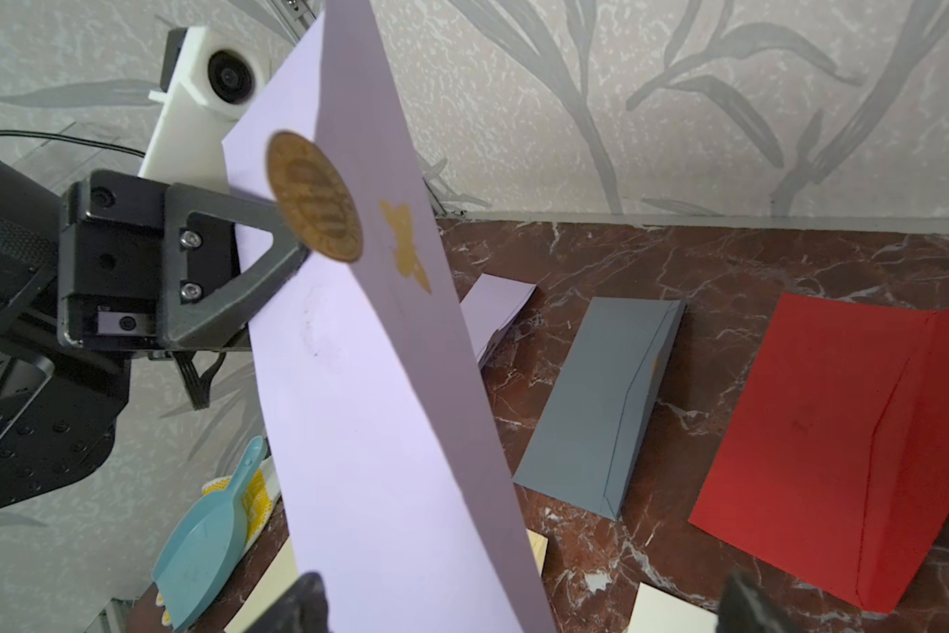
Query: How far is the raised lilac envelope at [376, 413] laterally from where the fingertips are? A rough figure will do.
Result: 5 cm to the left
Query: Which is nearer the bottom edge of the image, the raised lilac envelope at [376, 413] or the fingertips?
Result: the fingertips
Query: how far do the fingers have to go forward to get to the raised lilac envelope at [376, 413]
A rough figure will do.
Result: approx. 6 cm
